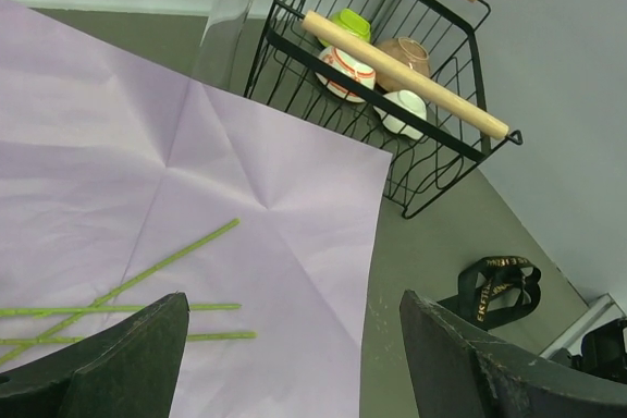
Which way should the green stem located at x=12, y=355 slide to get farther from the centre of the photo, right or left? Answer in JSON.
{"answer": "left"}
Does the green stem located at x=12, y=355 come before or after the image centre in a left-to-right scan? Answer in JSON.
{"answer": "before"}
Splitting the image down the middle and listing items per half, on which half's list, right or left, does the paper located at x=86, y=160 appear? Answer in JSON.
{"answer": "left"}
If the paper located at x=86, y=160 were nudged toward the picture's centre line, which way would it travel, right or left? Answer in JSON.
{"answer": "right"}
